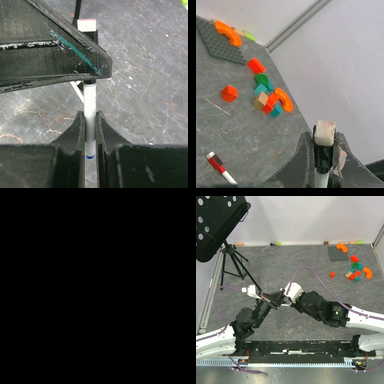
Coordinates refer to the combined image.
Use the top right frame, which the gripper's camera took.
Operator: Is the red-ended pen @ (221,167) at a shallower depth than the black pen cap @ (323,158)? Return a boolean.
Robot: False
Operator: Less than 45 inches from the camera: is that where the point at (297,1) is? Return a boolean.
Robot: True
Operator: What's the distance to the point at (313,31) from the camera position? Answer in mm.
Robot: 917 millimeters
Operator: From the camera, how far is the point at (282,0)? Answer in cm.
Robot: 84.4 centimeters
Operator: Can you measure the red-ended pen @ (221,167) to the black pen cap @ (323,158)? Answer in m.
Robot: 0.377 meters
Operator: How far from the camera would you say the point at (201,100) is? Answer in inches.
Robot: 20.5 inches
